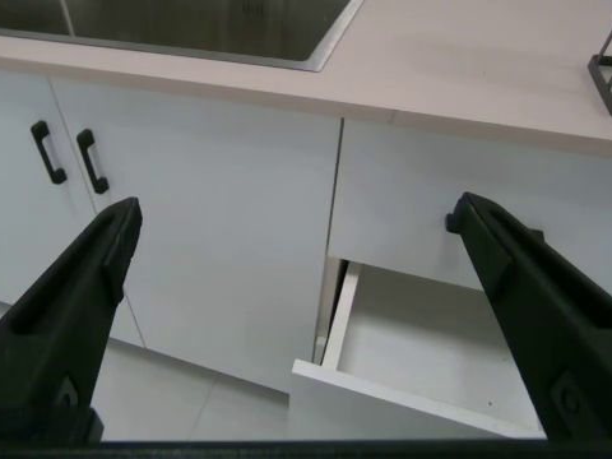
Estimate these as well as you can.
Depth estimate for point (204, 198), please. In inches, please. Round it. Just the number. -> 22
Depth to point (358, 130), please. In inches, please. Round it. Just the number. -> 18
Find the depth of point (21, 199). In inches, please. Round it. Just the number. -> 26
Point (436, 393) and point (441, 147): which one is nearer to the camera? -> point (441, 147)
Camera distance of point (449, 29)? In inches, please. Round it. Just the number. -> 25
What depth does the camera see point (324, 417) at? In inches, please. Round it. Just the number. -> 19
